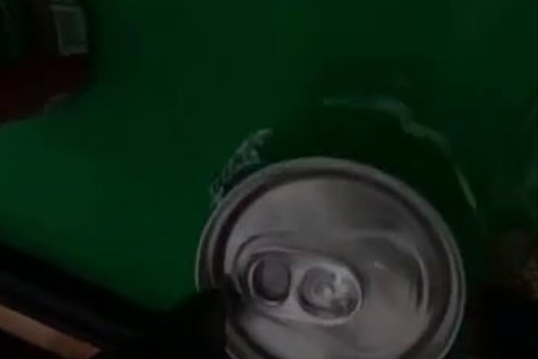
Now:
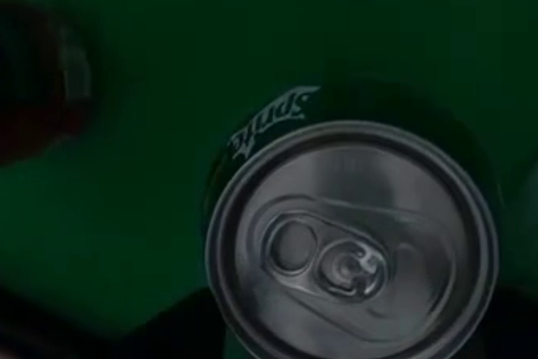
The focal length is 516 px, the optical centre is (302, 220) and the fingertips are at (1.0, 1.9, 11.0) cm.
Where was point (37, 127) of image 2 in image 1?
[32, 83]
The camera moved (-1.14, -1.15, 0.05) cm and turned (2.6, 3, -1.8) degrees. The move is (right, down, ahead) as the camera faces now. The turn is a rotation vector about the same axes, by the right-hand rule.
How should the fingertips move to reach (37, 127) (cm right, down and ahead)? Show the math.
Match in image 1: (32, 83)
Lens distortion: small
Corrected for the turn = (32, 83) rotated by (-2.6, -3, 1.8) degrees = (4, 95)
Shift in x = 4 - 37 = -33 px
Pixels from centre = 4 - 302 = -298 px
Depth = (focal length * move right - pixels from centre * move ahead) / shift = (516 * (-1.14) - (-298) * 0.05) / (-33) = (-588.24 - (-14.9)) / (-33) = -573.34 / (-33) = 17.4 cm
Right of the camera = (x - centre x) * depth / focal length = (37 - 302) * 17.4 / 516 = -8.9 cm
Down from the camera = (y - centre y) * depth / focal length = (127 - 220) * 17.4 / 516 = -3.1 cm
Offset = (right, down, depth) - fingertips = (-8.9, -3.1, 17.4) - (1.0, 1.9, 11.0) = (-9.9, -5.0, 6.4) cm
Would closing now pinch that exact spot? no
